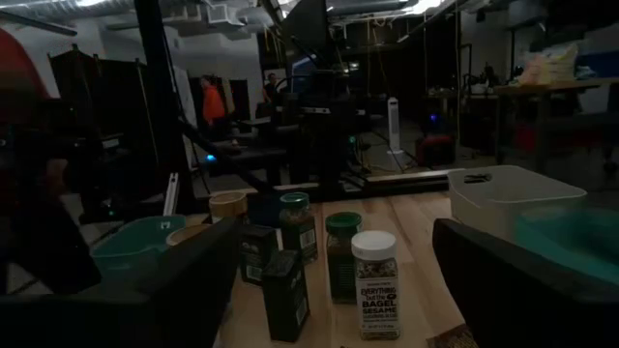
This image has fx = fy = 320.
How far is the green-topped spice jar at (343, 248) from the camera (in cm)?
39.4
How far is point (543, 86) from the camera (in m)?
2.29
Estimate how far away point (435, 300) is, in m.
0.38
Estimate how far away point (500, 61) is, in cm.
428.0
